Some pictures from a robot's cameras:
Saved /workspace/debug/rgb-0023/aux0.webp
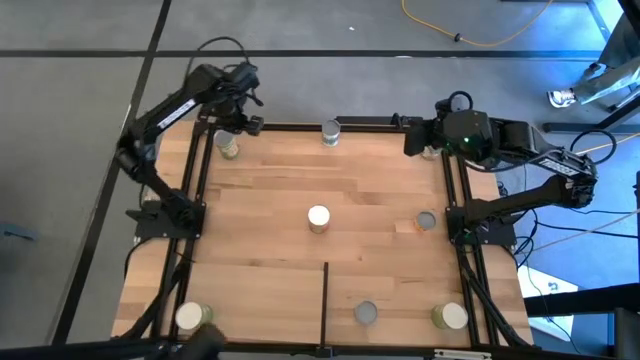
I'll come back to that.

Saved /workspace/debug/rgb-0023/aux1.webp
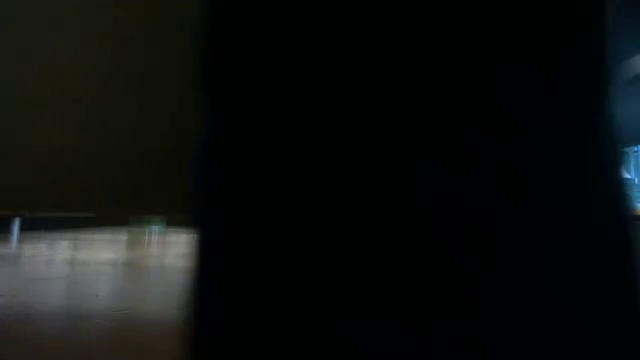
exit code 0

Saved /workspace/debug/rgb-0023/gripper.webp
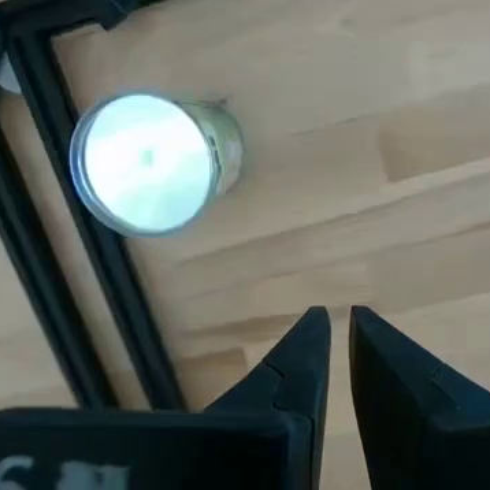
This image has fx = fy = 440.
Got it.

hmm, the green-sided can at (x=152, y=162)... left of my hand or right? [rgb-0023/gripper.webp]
left
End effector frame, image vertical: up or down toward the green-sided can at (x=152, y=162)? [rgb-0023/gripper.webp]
up
